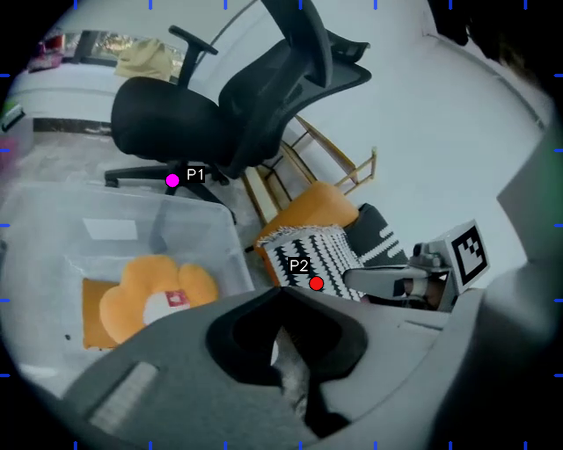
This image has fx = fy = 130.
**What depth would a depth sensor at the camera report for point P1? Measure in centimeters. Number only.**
51.0

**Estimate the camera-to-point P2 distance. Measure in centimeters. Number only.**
37.1

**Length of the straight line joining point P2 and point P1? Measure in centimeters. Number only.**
74.0

